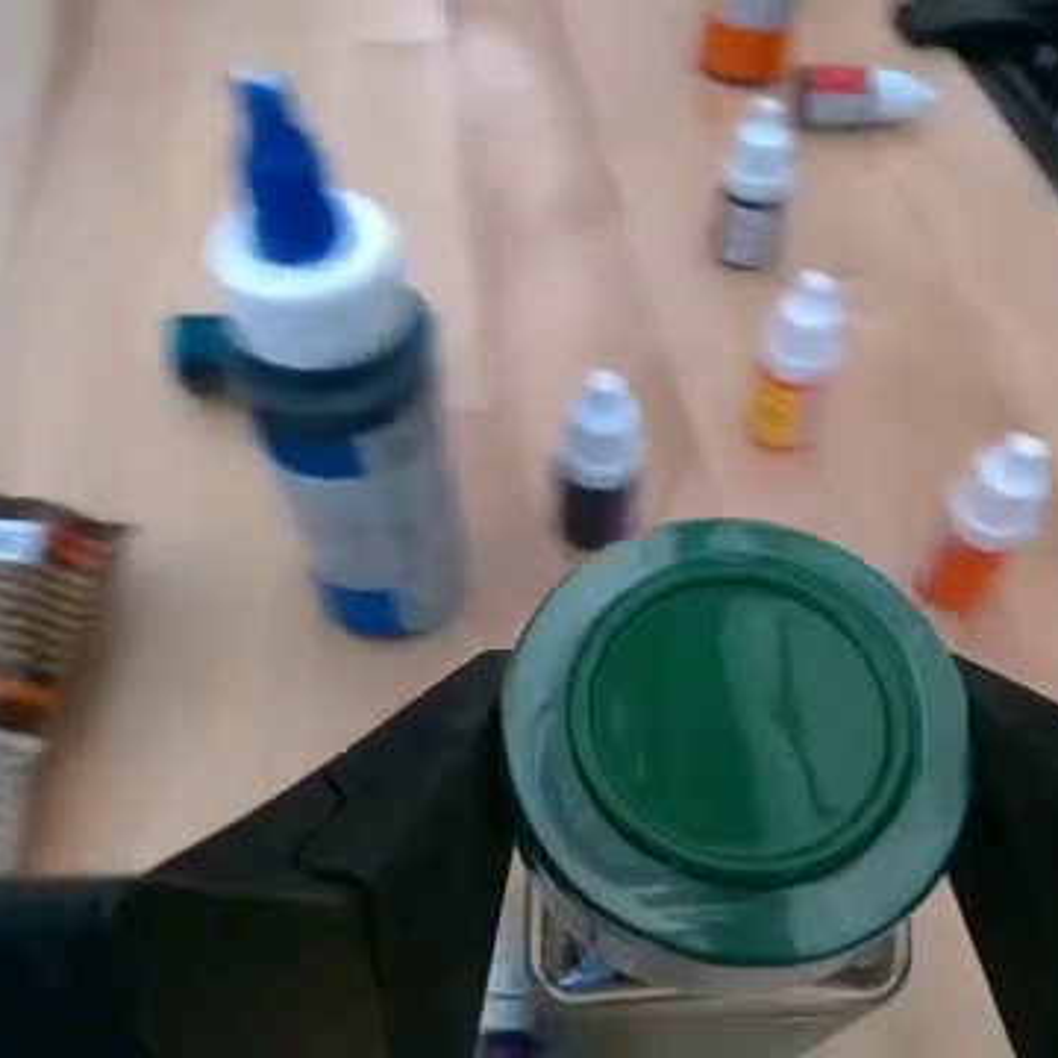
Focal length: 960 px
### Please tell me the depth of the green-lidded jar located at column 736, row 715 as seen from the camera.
Its depth is about 3.4in.

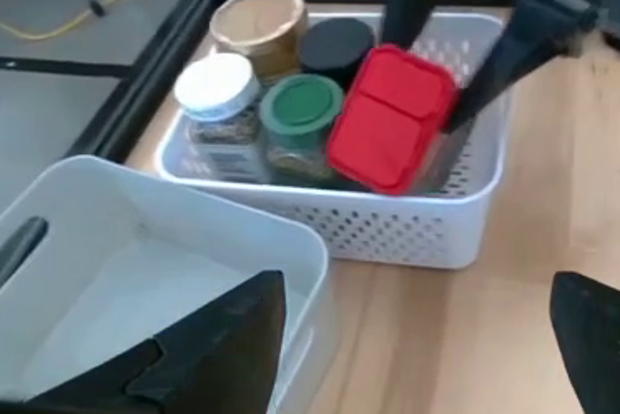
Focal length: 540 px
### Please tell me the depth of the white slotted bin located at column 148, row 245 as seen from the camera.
Its depth is about 14.6in.

